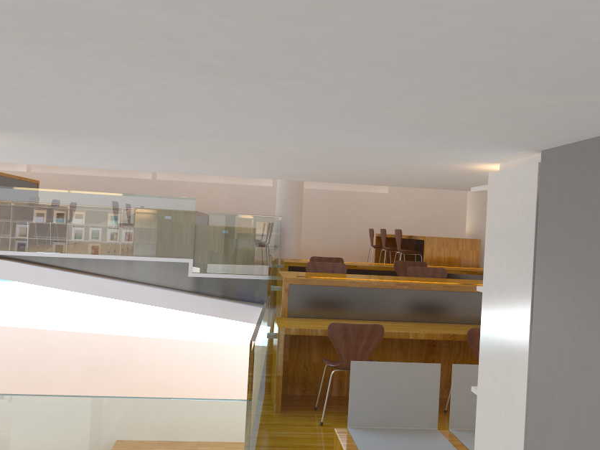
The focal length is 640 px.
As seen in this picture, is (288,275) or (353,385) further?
(288,275)

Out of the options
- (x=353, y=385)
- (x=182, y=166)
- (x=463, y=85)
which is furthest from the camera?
(x=353, y=385)

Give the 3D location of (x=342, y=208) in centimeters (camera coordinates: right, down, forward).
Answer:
(80, -31, 1196)

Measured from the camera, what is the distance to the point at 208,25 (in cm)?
77

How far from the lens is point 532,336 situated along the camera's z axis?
5.42ft

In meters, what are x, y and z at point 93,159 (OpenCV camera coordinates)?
(-0.85, -0.27, 2.63)

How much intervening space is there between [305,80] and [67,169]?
455 inches

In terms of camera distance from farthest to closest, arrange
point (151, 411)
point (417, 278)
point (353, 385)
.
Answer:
point (417, 278), point (353, 385), point (151, 411)

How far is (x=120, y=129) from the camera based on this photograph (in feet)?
5.58

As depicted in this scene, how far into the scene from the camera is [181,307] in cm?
795

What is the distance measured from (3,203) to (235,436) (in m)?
5.79

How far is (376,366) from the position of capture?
10.3 ft

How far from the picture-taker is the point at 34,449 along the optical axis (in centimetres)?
291

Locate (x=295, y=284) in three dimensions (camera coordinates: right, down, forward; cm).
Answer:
(-4, 47, 506)

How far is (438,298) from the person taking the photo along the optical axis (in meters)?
5.16

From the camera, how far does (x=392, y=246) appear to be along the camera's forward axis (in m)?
11.5

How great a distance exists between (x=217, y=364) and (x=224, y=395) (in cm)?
60

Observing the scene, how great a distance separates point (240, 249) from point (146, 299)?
1302 mm

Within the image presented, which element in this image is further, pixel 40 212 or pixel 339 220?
pixel 339 220

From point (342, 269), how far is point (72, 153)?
12.5ft

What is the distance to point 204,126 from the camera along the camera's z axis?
157 cm

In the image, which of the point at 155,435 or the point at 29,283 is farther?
the point at 29,283

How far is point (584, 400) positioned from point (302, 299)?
3724 mm
